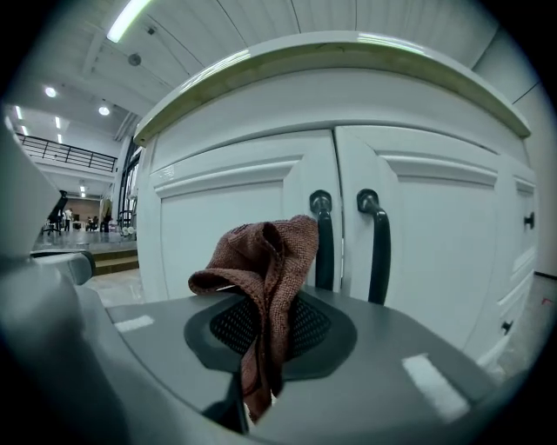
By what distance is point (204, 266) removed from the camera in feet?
0.461

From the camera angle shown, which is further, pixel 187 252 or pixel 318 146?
pixel 187 252

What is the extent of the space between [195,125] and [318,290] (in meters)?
0.244

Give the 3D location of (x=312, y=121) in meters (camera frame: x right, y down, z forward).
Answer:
(0.032, -0.092, 0.106)

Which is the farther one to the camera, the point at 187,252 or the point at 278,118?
the point at 187,252

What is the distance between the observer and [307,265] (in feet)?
0.272

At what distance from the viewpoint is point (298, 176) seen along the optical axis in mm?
111

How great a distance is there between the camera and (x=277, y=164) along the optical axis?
0.116m

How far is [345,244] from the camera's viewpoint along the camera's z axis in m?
0.098

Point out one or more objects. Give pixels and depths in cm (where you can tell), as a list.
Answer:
- cloth (266,269)
- handles (324,243): 8.4 cm

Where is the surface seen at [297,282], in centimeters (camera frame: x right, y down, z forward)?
(1.3, 4.1, 8.0)

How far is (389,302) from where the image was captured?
0.277 ft

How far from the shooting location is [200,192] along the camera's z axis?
0.145m

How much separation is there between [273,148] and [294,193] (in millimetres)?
49

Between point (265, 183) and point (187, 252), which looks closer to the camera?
point (265, 183)

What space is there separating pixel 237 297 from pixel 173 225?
15.3 centimetres

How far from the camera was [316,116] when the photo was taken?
4.11 inches

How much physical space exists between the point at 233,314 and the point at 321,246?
6.8cm
